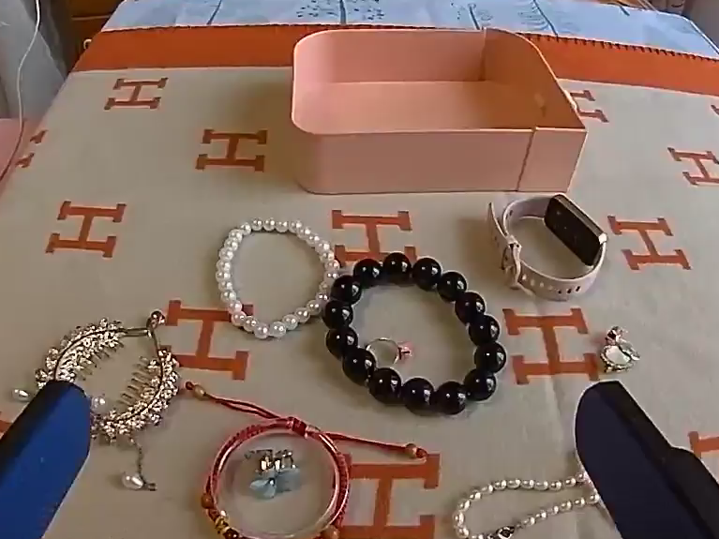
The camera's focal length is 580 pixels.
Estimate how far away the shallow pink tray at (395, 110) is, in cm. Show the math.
Actual size ≈ 19.2 cm
Edge pixels: (292, 110), (575, 110)
Size in the image = 575 - 292 = 283 px
Depth = focal length × actual size / size in the image = 580 × 19.2 / 283 = 39.3 cm
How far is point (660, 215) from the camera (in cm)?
33.7
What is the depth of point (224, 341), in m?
0.28
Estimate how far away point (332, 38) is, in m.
0.41
